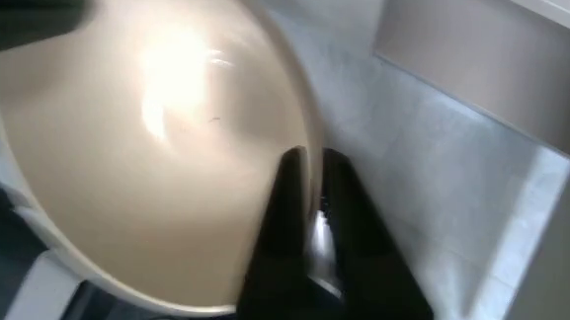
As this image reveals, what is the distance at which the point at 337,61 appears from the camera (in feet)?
2.311

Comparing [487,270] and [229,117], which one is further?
[487,270]

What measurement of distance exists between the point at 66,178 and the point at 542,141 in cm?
62.2

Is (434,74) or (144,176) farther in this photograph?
(434,74)

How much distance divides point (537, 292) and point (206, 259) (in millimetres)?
538

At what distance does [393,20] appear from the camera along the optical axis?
1.798 feet

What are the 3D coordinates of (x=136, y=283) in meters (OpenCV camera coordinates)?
(-0.073, 0.061, 0.159)

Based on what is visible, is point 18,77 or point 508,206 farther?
point 508,206

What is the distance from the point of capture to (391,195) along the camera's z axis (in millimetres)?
680

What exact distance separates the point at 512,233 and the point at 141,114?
71.1cm

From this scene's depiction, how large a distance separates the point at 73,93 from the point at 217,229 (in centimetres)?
10.6

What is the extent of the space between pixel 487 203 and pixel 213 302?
25.83 inches

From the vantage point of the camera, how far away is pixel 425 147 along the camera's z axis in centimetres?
66.3

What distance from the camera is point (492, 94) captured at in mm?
519

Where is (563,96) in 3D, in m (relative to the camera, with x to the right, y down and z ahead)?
(0.430, -0.099, 0.493)

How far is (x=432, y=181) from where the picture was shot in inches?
26.02

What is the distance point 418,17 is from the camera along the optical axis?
53.7 cm

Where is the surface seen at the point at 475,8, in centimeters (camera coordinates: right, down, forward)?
(30.4, -24.2, 51.5)

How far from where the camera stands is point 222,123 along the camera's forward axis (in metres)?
0.192

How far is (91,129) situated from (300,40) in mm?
612

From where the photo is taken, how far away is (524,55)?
504mm
